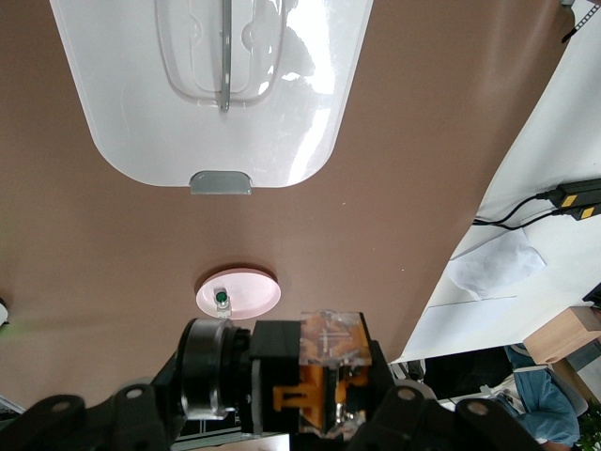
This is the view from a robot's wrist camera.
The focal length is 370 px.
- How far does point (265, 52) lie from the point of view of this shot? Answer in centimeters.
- 30.4 cm
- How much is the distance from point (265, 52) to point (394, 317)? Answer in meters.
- 0.893 m
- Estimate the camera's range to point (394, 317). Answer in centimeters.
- 104.6 cm
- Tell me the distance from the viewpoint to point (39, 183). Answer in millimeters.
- 524 mm
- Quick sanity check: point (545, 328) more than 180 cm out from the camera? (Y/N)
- N
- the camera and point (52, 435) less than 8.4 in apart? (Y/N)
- Y
